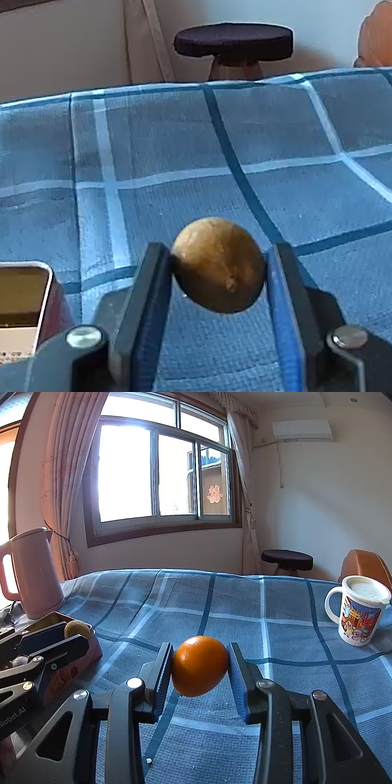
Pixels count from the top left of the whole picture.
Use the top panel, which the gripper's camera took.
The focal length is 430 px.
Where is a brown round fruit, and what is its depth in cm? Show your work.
Location: (220, 265)
Opposite edges: (182, 229), (255, 301)
Apparent span = sqrt((255 - 182)^2 + (301 - 229)^2) = 103 px
Real span ≈ 2.9 cm
Distance = focal length * real span / apparent span = 430 * 2.9 / 103 = 12.1 cm
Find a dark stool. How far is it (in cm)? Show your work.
Location: (234, 43)
Opposite edges: (175, 51), (293, 51)
Apparent span = 293 - 175 = 118 px
Real span ≈ 58.2 cm
Distance = focal length * real span / apparent span = 430 * 58.2 / 118 = 212.1 cm
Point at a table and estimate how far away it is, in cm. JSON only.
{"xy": [160, 158], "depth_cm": 35.6}
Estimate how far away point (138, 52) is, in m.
2.401
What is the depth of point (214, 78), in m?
2.170
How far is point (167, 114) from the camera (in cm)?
38.7
